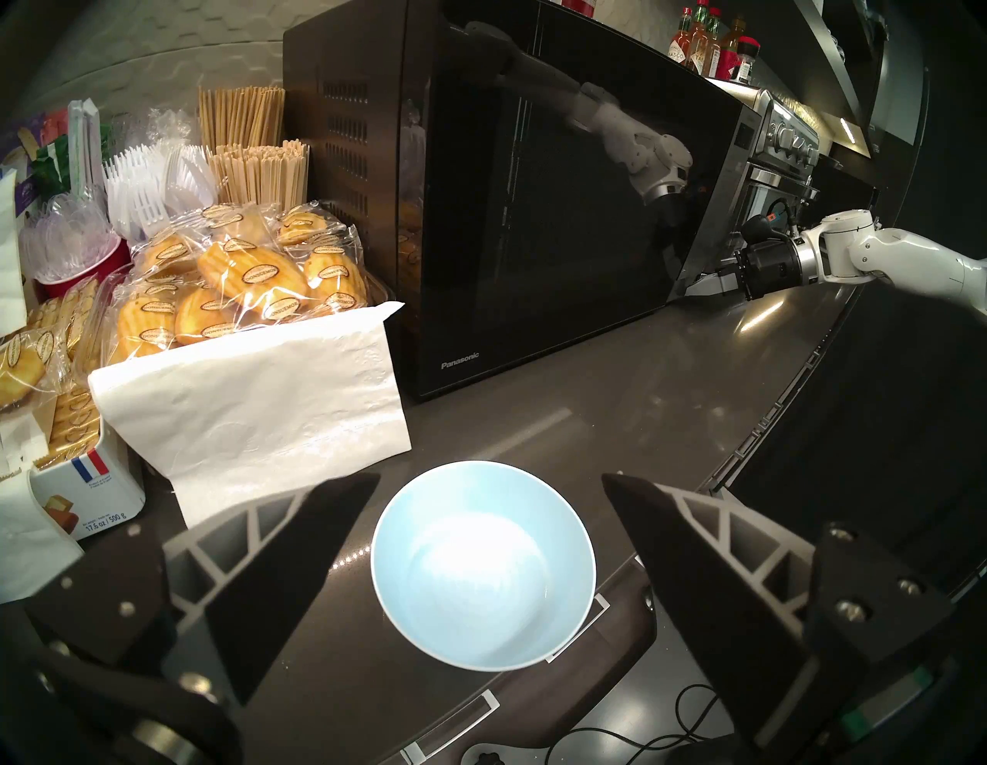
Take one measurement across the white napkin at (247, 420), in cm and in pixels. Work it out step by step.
Real size ≈ 16.3 cm
Opposite edges: (134, 449), (396, 383)
Size in pixels = √((396 - 134)² + (449 - 383)²) = 270 px
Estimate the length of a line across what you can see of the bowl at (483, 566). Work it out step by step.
Real size ≈ 11.9 cm
Opposite edges: (377, 523), (590, 609)
Size in pixels = √((590 - 377)² + (609 - 523)²) = 230 px
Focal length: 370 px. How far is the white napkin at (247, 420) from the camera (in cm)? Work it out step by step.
Depth = focal length × real size / size in pixels = 370 × 16.3 / 270 = 22.3 cm
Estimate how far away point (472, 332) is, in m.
0.319
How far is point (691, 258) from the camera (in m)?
0.520
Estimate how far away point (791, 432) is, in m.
1.024
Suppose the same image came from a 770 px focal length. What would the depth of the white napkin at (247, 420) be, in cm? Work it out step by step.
Depth = focal length × real size / size in pixels = 770 × 16.3 / 270 = 46.5 cm
